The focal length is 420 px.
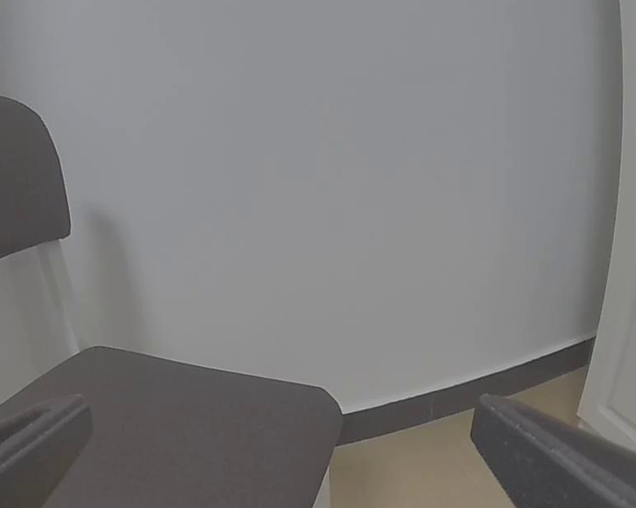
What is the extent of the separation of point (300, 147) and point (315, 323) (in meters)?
0.336

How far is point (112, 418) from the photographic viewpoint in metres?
0.410

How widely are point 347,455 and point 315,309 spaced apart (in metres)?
0.367

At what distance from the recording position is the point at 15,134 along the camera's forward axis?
42.3 cm

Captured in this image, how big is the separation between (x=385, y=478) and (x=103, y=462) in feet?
2.159

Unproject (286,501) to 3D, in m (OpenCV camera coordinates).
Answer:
(-0.022, 0.204, 0.324)

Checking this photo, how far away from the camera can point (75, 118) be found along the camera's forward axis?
1.926 ft

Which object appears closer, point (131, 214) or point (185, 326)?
point (131, 214)

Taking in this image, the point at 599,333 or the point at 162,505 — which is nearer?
the point at 162,505

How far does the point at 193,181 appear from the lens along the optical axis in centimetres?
67.2

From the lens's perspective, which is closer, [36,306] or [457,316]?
[36,306]

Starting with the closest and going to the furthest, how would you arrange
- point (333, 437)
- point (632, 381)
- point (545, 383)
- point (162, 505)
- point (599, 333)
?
1. point (162, 505)
2. point (333, 437)
3. point (632, 381)
4. point (599, 333)
5. point (545, 383)

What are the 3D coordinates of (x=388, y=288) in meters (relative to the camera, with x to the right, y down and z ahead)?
(0.138, 0.069, 0.837)

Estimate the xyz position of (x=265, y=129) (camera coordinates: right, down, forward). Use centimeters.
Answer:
(-8.6, -20.5, 67.4)

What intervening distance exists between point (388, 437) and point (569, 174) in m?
0.719

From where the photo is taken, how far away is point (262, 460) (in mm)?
364

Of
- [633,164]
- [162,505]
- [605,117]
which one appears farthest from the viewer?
[605,117]

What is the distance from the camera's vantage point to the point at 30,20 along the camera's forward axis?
0.513 metres

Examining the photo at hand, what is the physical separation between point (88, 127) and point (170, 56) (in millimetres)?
176

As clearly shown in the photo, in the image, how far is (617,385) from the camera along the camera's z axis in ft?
2.349

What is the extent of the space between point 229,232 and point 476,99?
0.525m

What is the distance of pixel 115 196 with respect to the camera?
64.6cm

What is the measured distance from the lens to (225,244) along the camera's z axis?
723 millimetres
